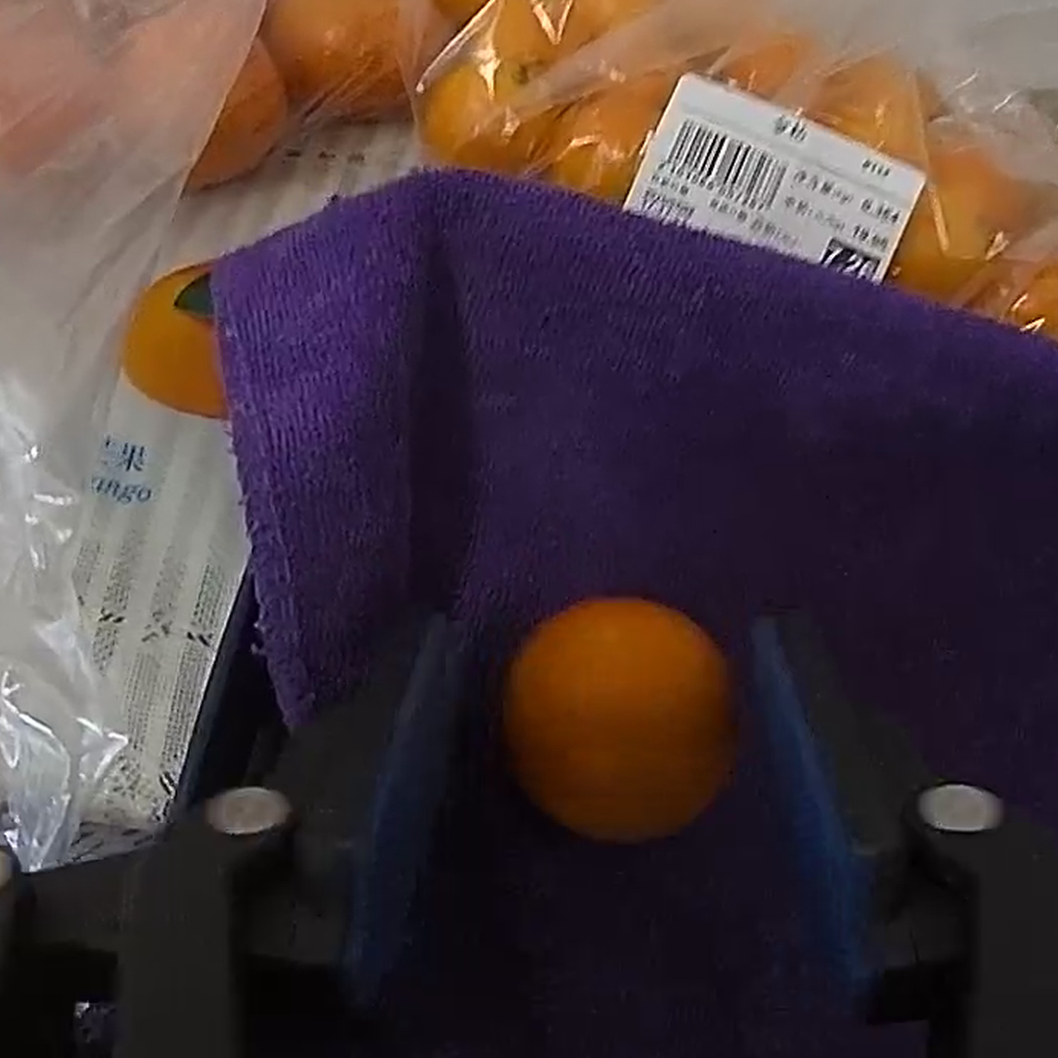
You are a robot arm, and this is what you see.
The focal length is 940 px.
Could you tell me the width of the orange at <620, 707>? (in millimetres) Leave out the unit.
31

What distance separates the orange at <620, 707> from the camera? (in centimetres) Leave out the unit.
11.7

